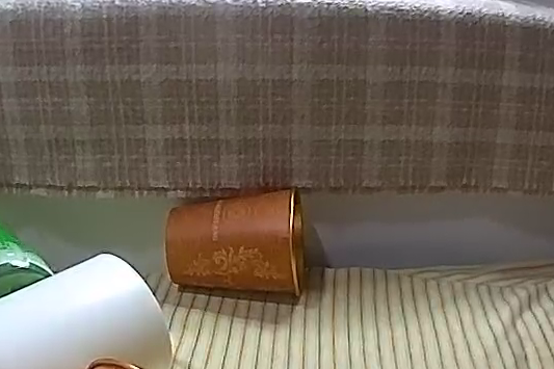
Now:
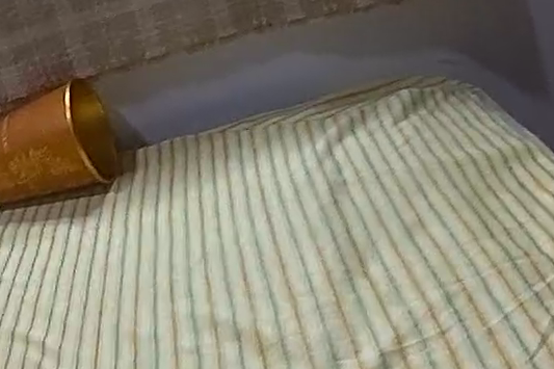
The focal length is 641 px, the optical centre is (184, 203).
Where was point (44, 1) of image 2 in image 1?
[287, 104]
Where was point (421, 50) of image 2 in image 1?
out of view
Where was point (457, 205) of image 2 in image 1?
out of view
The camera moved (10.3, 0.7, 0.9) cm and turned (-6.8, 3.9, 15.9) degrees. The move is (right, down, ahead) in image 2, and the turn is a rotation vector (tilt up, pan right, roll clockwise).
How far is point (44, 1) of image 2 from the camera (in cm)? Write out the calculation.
In image 1: (287, 104)
Lens distortion: too large to triangulate
Depth ≈ 38.8 cm
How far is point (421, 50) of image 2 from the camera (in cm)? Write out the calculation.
In image 1: out of view, so can't triangulate
Depth ≈ 44.0 cm
